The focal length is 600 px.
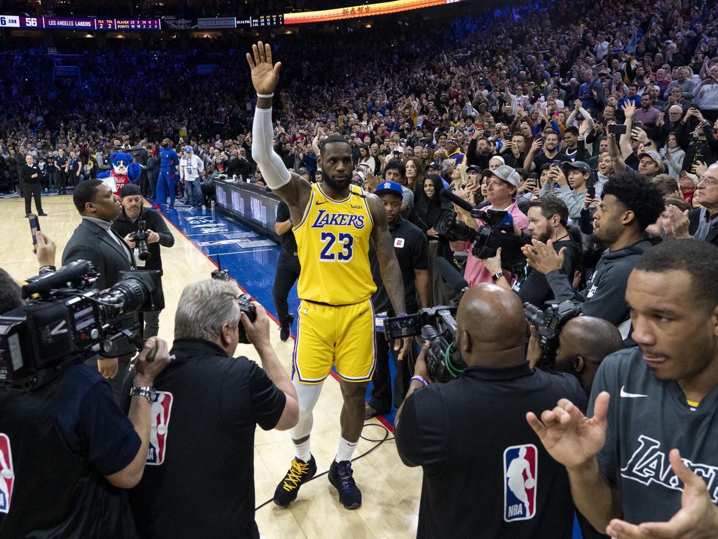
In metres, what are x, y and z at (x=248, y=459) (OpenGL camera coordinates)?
(-0.42, -0.73, -2.29)

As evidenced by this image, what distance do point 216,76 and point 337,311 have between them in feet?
106

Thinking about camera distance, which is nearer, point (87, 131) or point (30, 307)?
point (30, 307)

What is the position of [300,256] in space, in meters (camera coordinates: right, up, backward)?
(-0.38, 0.08, -3.87)

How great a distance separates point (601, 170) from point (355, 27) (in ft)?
96.1

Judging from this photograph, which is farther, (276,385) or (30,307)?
(276,385)

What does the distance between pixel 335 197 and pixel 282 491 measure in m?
1.88

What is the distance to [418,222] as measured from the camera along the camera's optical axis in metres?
6.21

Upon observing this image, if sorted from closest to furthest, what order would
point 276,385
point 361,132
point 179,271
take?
point 276,385 < point 179,271 < point 361,132

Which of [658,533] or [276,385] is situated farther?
[276,385]

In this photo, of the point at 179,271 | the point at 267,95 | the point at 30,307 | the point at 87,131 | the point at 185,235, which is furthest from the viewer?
the point at 87,131

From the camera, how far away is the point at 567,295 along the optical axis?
10.2 feet

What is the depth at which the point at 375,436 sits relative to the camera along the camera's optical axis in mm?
4641

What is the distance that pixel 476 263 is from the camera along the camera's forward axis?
4.17 meters

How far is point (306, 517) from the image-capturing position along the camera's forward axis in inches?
144

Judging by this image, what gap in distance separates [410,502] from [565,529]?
188 cm

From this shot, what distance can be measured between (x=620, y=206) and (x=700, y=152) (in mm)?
5035

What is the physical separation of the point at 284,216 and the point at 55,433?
15.5 ft

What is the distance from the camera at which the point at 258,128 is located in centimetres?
350

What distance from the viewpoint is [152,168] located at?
18163 mm

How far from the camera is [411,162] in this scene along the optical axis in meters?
6.49

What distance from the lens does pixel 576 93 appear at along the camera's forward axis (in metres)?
12.3

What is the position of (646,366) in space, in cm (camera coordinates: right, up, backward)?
(84, -28, -175)
